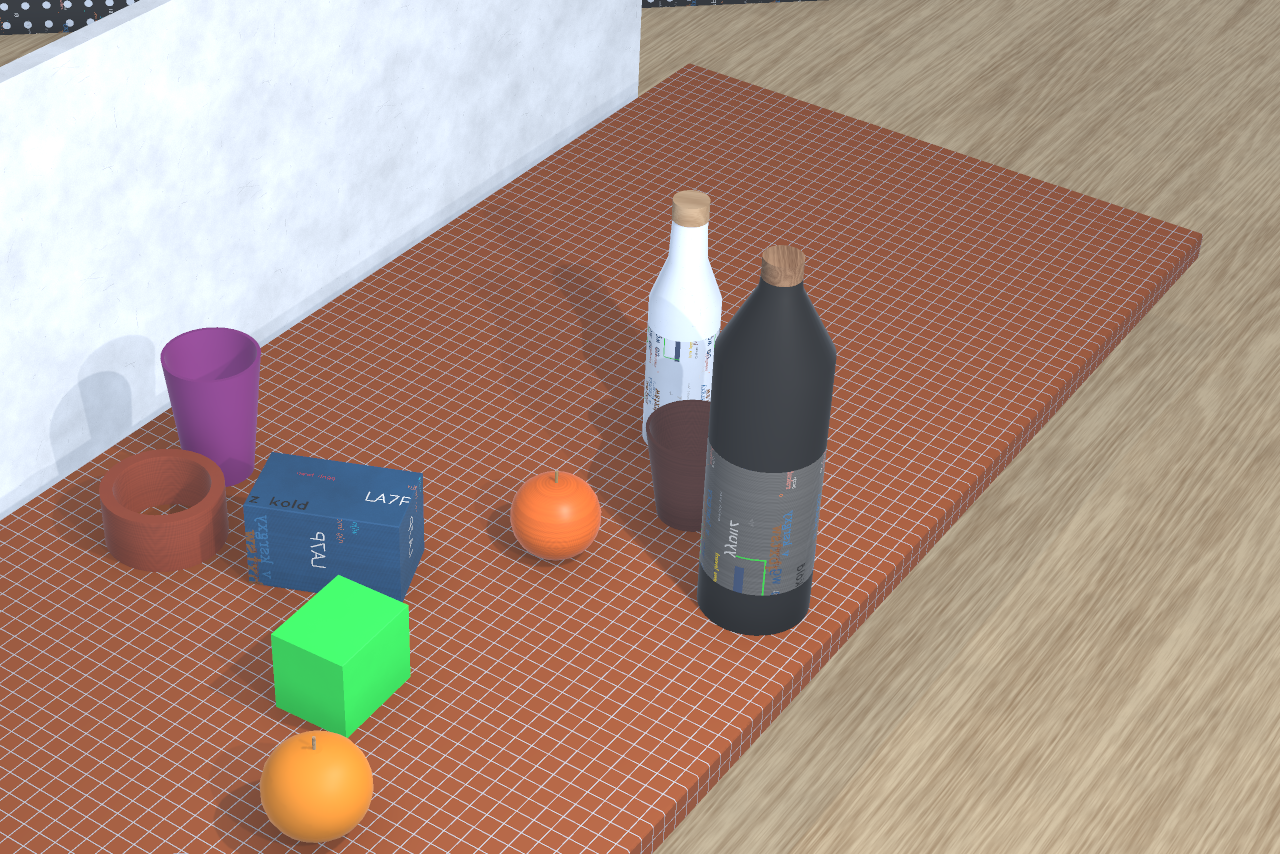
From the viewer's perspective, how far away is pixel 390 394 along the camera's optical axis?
76.85 inches

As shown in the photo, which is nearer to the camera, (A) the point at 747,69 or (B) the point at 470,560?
(B) the point at 470,560

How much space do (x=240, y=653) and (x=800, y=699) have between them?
3.394 ft

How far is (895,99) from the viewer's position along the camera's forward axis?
3.799 m

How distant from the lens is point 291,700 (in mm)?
1613

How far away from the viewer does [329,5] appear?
203.2 centimetres

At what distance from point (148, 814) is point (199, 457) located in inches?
13.71

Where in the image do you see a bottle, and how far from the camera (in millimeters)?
(766, 454), 1612 millimeters

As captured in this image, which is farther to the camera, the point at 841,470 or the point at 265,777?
the point at 841,470

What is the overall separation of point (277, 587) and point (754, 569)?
1.217ft

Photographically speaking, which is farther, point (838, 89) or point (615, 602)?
point (838, 89)

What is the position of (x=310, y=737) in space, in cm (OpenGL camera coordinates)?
(-22.1, -20.8, -150.6)

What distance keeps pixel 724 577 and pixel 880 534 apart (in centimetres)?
18.6

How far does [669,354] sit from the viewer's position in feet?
6.032

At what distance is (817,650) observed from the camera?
170.4 centimetres

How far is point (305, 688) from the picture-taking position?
5.240 ft

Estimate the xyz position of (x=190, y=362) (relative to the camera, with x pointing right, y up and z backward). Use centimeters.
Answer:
(-36.5, 5.2, -182.7)

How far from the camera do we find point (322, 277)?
2.173m
